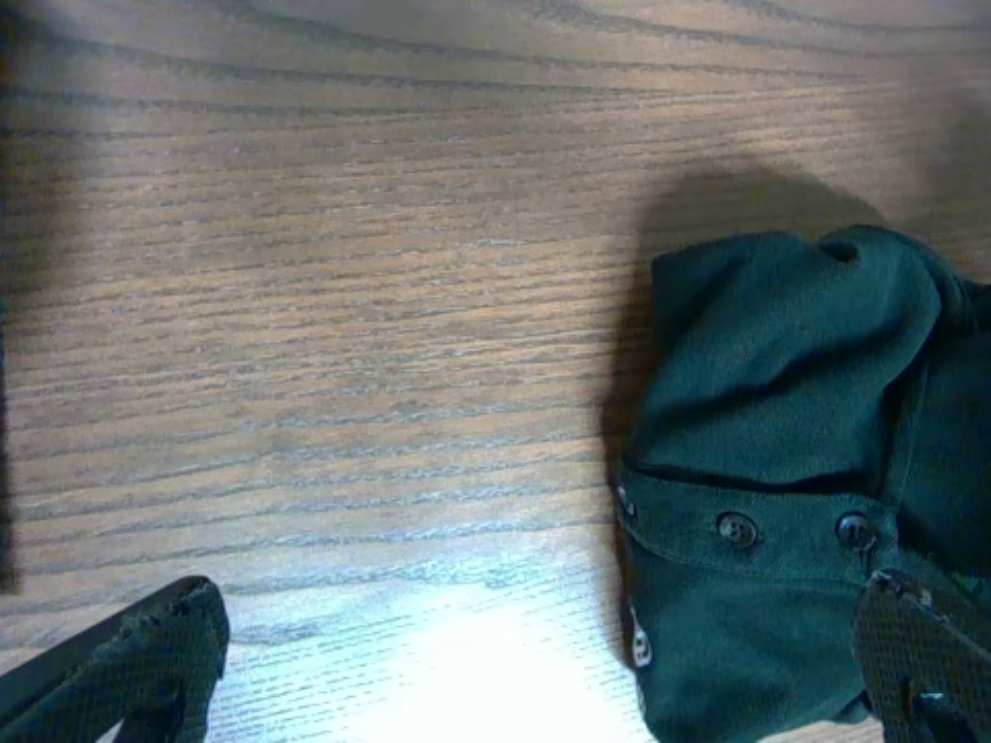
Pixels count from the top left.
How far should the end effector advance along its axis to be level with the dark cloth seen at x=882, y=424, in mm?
Roughly 131 mm.
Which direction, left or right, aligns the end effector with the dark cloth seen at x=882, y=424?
right
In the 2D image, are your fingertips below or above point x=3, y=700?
Above.
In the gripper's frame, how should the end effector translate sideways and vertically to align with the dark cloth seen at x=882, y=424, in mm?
Right by 119 mm, then down by 46 mm.
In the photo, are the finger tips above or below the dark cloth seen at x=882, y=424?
Below.
